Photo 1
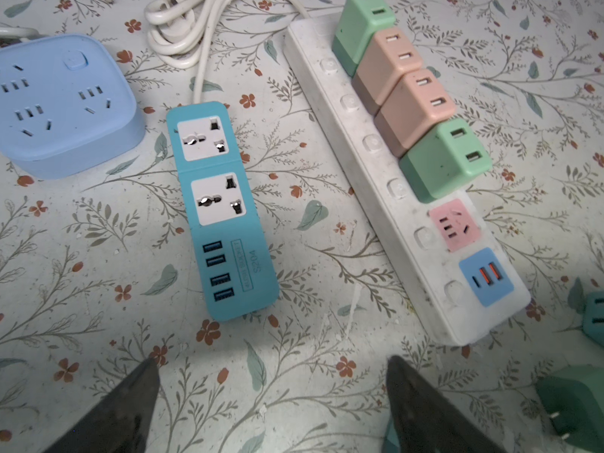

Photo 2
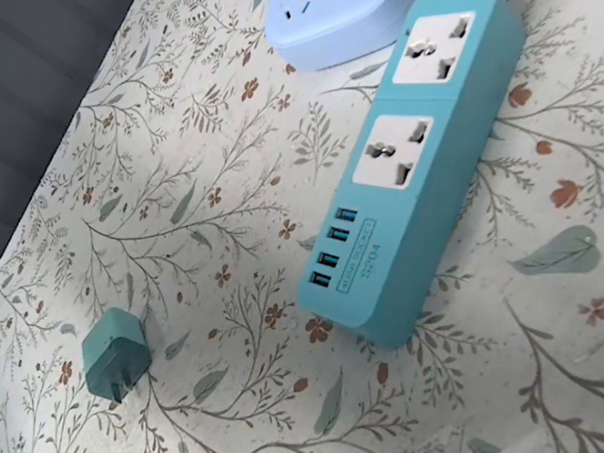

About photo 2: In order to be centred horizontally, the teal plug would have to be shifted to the right.
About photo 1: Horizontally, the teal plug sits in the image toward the right.
